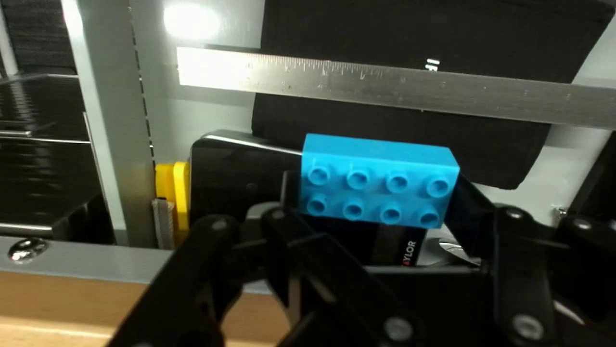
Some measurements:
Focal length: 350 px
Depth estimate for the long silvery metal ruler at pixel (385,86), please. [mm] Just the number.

225

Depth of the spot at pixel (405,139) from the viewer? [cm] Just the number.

25

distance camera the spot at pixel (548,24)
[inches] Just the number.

8

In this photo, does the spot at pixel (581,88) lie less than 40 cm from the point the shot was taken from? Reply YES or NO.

YES

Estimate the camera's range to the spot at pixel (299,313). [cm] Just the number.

10

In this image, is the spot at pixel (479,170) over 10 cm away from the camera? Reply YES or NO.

YES

